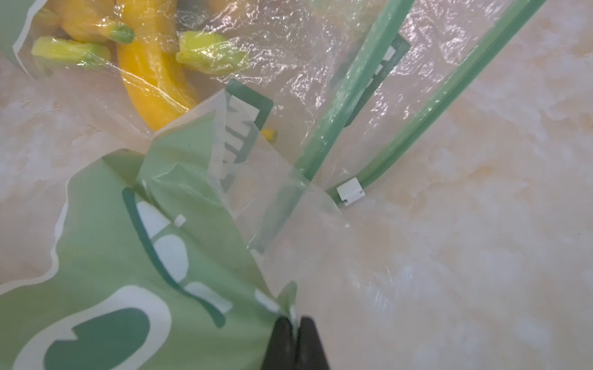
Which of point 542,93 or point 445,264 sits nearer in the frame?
point 445,264

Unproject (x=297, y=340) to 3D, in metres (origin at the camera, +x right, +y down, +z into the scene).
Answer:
(0.000, 0.034, 0.087)

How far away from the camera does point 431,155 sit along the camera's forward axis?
0.758 ft

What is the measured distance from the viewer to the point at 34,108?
27.4cm

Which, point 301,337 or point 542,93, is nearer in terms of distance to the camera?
point 301,337

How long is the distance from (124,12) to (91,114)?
0.323ft

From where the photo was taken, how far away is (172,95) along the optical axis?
0.20 metres

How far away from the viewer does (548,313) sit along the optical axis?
0.646 feet

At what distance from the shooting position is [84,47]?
0.20 meters

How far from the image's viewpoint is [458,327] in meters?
0.20

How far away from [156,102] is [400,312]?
0.18m

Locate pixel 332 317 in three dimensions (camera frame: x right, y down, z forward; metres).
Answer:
(0.020, 0.068, 0.208)

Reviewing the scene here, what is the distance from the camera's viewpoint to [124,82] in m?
0.21

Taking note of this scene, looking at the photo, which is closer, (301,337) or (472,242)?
(301,337)

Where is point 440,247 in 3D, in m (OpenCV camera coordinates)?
(0.085, 0.033, 0.213)

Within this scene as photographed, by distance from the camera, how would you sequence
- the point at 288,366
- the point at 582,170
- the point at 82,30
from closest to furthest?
the point at 288,366 < the point at 82,30 < the point at 582,170

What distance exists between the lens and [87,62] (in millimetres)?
201

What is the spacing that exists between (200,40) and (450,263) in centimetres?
18.5

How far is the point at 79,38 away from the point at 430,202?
0.750 feet

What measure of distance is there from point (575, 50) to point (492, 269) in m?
0.17

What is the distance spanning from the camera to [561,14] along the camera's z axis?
0.26 meters

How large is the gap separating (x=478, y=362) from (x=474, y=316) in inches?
0.80

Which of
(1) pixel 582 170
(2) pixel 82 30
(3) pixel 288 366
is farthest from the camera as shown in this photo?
(1) pixel 582 170
